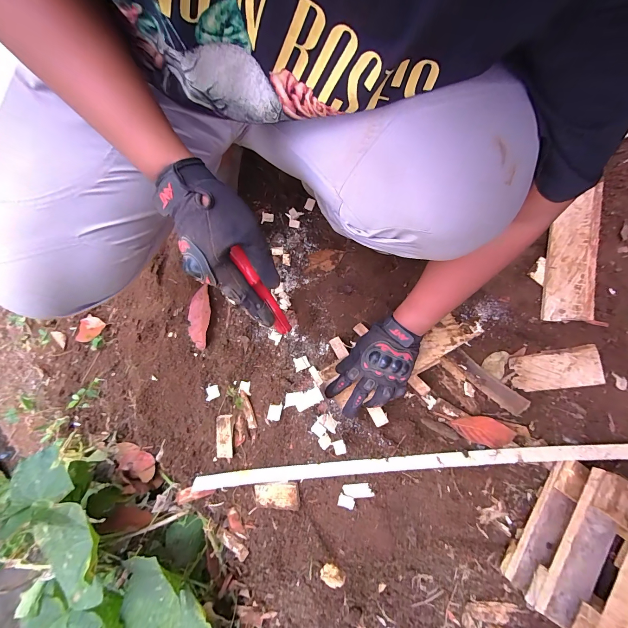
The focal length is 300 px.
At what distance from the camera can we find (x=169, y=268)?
0.705m

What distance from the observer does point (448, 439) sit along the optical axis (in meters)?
0.584

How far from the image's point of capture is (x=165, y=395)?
0.699 meters

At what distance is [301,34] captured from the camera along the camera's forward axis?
0.210m

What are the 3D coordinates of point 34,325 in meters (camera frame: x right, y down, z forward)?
(-1.197, 0.049, 1.286)

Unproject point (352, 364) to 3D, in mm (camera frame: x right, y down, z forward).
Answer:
(67, 88, 528)

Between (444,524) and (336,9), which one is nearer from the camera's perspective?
(336,9)

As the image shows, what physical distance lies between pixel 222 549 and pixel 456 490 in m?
0.516

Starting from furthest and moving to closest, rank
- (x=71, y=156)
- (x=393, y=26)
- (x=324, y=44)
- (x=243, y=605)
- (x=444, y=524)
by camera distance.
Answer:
1. (x=243, y=605)
2. (x=444, y=524)
3. (x=71, y=156)
4. (x=324, y=44)
5. (x=393, y=26)

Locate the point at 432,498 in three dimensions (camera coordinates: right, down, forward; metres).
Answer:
(0.231, 0.358, 0.583)

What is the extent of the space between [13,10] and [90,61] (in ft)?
0.164

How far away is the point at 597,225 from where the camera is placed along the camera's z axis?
589mm

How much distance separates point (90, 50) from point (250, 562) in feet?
2.823

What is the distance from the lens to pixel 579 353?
0.591m

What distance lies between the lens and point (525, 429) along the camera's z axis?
593 mm

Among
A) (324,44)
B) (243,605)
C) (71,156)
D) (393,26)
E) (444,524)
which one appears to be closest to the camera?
(393,26)

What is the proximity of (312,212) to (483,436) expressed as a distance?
591mm

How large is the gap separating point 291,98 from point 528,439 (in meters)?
0.695

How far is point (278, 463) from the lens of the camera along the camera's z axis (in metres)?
0.627

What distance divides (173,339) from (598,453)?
0.872m

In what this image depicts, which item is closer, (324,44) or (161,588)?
(324,44)

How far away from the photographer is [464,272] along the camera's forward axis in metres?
0.402
